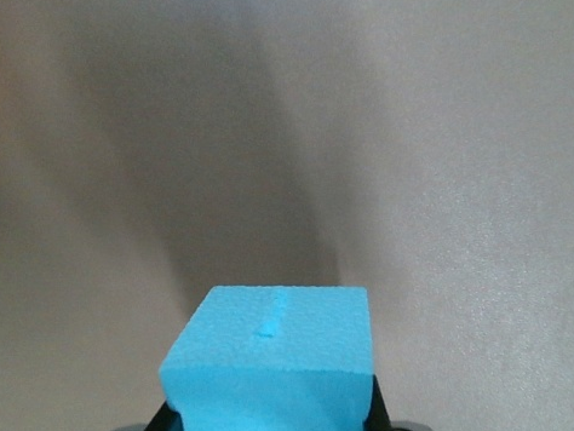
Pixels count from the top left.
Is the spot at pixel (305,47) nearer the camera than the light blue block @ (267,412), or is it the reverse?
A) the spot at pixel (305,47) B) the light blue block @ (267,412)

B)

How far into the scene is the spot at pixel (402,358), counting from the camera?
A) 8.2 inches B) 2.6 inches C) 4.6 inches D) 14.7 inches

A)

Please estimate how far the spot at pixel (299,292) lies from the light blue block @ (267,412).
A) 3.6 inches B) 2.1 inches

B)

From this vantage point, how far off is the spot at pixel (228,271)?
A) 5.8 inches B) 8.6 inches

B)

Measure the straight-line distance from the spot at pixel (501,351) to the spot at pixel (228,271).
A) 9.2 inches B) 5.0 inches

B)

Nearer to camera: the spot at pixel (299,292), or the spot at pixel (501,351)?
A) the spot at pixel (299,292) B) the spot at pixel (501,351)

A)

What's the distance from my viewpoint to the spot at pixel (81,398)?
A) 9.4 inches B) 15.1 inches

A)

